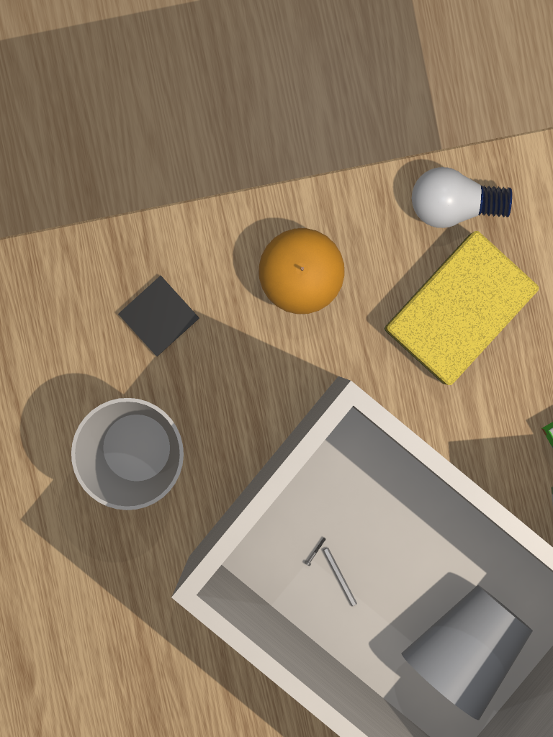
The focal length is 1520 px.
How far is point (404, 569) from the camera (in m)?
1.299
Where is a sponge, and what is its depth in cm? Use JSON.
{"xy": [461, 308], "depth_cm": 126.4}
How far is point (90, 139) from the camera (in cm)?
219.2
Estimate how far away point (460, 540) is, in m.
1.299
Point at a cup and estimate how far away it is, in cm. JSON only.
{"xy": [127, 453], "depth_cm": 129.7}
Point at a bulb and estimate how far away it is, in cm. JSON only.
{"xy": [456, 198], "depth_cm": 125.1}
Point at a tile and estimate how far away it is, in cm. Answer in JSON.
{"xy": [158, 316], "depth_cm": 129.4}
